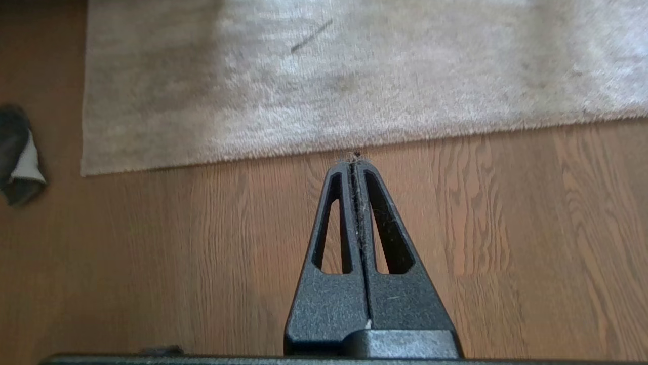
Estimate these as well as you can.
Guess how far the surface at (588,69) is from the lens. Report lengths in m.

Looks like 0.665 m.

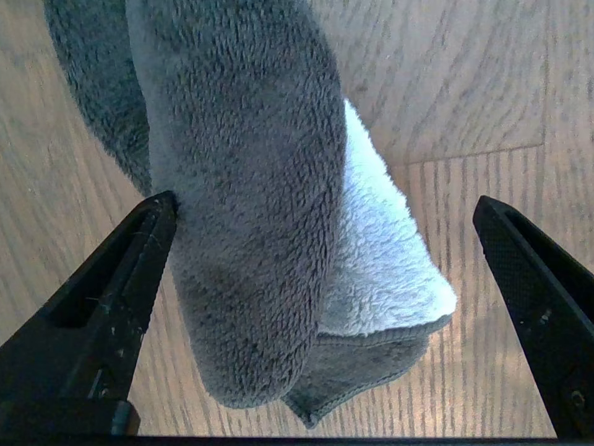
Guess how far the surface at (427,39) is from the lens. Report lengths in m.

Looks like 0.141 m.

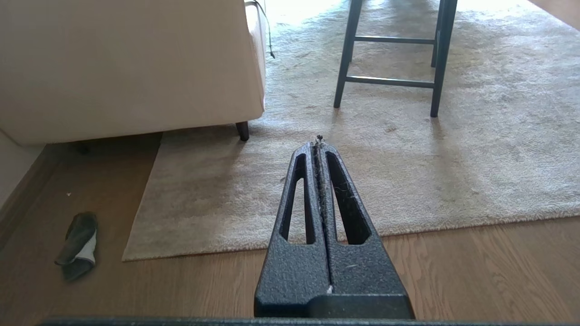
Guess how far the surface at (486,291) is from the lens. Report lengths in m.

Looks like 0.692 m.

